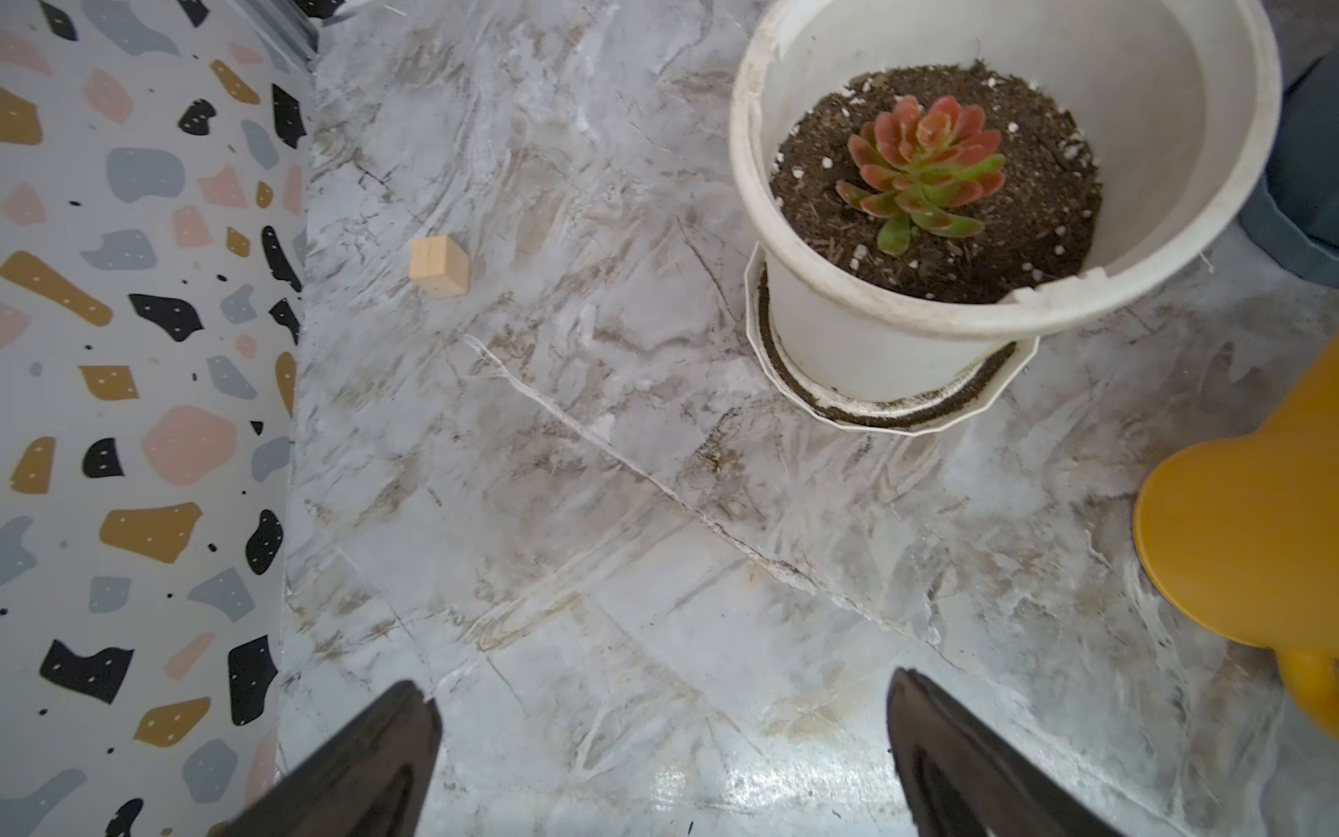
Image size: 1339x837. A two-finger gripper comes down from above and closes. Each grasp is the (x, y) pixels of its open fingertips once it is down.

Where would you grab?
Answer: [[410, 287], [485, 262]]

